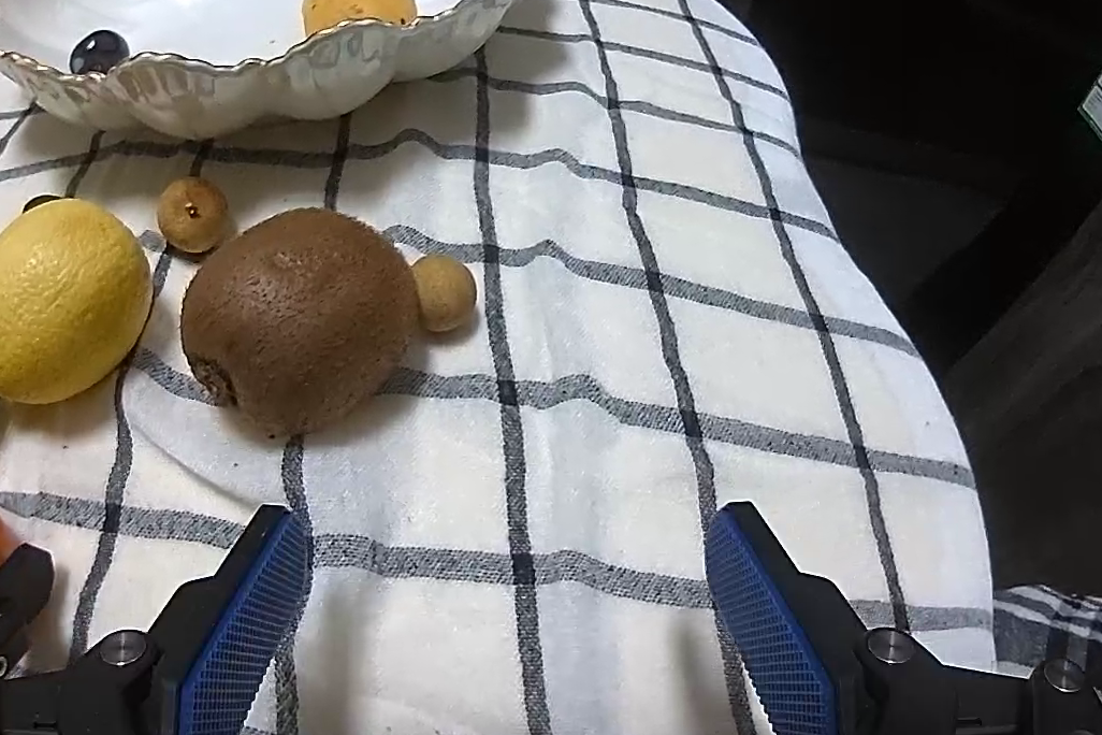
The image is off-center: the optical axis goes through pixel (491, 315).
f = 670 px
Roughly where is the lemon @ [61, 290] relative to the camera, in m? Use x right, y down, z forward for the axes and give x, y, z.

-0.115, -0.011, 0.144

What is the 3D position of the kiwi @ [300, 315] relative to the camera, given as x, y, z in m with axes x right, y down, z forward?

-0.047, -0.004, 0.148

